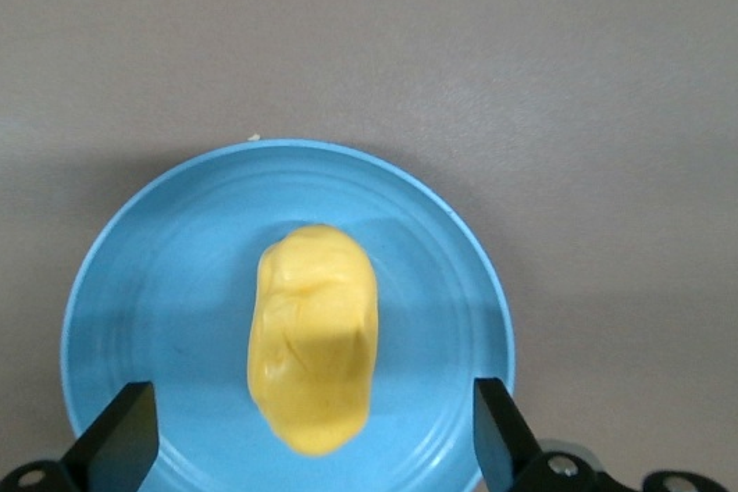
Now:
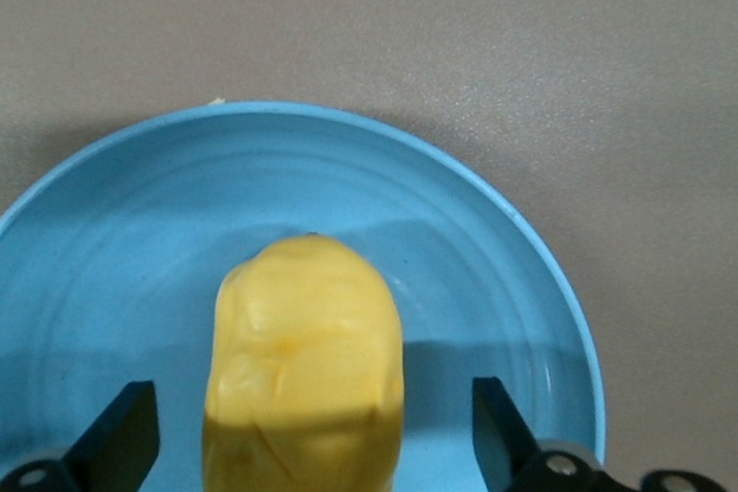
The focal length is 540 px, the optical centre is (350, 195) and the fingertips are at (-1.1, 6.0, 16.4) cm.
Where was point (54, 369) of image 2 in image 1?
[139, 321]
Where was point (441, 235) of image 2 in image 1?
[407, 228]
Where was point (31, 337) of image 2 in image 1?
[125, 298]
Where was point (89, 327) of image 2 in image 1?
[164, 291]
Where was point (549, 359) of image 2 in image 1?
[481, 313]
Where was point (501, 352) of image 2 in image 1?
[449, 309]
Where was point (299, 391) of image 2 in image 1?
[312, 316]
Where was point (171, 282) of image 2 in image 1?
[222, 260]
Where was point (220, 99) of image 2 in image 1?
[256, 135]
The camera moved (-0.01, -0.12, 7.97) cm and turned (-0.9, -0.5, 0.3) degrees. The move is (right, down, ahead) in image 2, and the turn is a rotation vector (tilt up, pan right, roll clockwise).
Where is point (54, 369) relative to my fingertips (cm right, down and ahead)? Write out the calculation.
Same point in image 1: (139, 321)
Lens distortion: small
With the camera's turn undone = (139, 321) rotated by (0.9, 0.5, -0.3) degrees = (146, 313)
Disparity in x = 146 - 54 = 92 px
Pixels from centre = 146 - 350 = -204 px
Depth = (focal length * move right - pixels from centre * move ahead) / disparity = (540 * (-0.01) - (-204) * 7.97) / 92 = (-5.4 - (-1625.88)) / 92 = 1620.48 / 92 = 17.6 cm
Right of the camera ~ -9.8 cm
Down from the camera ~ 5.7 cm
From the fingertips = (right, down, depth) - fingertips = (-9.8, 5.7, 17.6) - (-1.1, 6.0, 16.4) = (-8.7, -0.3, 1.2) cm
Between the fingers? no
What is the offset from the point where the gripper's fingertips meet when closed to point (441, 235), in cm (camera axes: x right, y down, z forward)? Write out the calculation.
Same point in image 1: (407, 228)
Lens distortion: small
With the camera's turn undone = (407, 228) rotated by (0.9, 0.5, -0.3) degrees = (412, 219)
Disparity in x = 412 - 441 = -29 px
Pixels from centre = 412 - 350 = 62 px
Depth = (focal length * move right - pixels from centre * move ahead) / disparity = (540 * (-0.01) - 62 * 7.97) / (-29) = (-5.4 - 494.14) / (-29) = -499.54 / (-29) = 17.2 cm
Right of the camera = (x - centre x) * depth / focal length = (441 - 350) * 17.2 / 540 = 2.9 cm
Down from the camera = (y - centre y) * depth / focal length = (235 - 195) * 17.2 / 540 = 1.3 cm
From the fingertips = (right, down, depth) - fingertips = (2.9, 1.3, 17.2) - (-1.1, 6.0, 16.4) = (4.0, -4.7, 0.8) cm
Between the fingers? no
